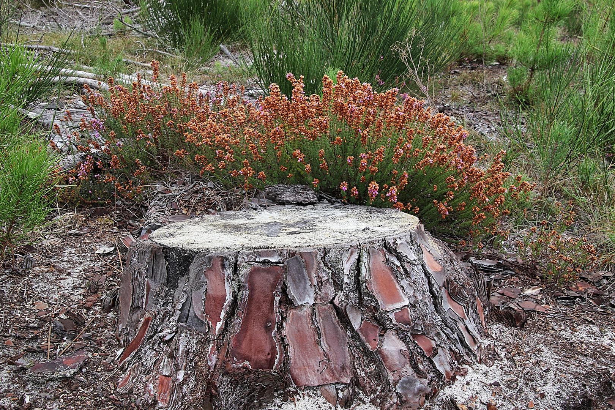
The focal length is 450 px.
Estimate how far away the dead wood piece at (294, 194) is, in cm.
237.1
